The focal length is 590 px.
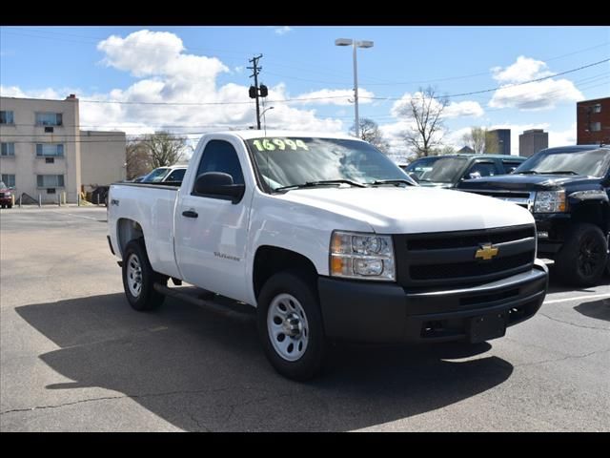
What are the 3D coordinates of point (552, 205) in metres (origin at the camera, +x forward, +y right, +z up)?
(7.93, 3.31, 0.31)

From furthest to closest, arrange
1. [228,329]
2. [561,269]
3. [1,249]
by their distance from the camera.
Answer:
[1,249] → [561,269] → [228,329]

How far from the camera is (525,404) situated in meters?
3.97

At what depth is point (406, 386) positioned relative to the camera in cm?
433

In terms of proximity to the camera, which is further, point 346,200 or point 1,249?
point 1,249

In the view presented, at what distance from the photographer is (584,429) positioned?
11.7ft

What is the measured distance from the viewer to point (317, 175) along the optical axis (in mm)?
5207

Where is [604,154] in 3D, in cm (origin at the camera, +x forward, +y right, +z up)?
(917, 463, 116)

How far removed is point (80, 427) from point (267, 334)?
150 centimetres

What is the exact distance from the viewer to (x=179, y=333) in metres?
6.09

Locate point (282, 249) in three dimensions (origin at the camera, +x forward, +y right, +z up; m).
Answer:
(4.63, -0.17, -0.16)

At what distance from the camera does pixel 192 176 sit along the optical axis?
6.05m

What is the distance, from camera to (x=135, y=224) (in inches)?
287

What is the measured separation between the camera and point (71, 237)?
17312mm

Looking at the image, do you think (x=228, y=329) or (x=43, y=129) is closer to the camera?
(x=228, y=329)

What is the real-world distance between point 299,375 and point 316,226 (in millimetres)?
1119

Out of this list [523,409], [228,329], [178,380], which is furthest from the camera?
[228,329]

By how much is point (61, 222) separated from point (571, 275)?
69.6 ft

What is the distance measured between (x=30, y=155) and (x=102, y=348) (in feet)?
198

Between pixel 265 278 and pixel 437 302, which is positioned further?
pixel 265 278

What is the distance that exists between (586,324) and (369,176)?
2781 millimetres

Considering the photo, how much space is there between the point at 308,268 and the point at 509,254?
1512 millimetres

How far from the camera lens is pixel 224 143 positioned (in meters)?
5.74
